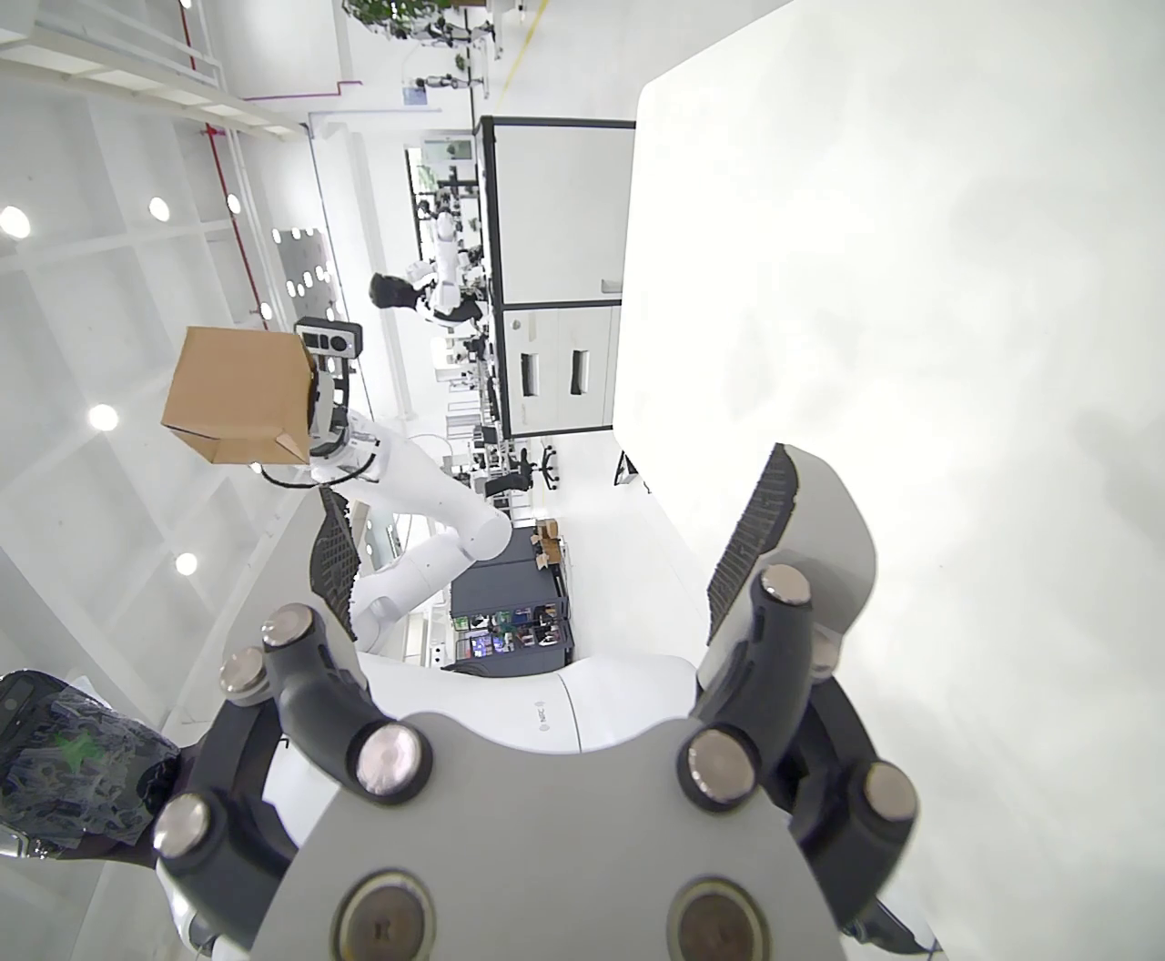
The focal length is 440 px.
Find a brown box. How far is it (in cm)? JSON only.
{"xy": [240, 389], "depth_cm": 30.3}
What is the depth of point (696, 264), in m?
0.53
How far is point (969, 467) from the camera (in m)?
0.25
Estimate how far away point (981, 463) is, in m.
0.24
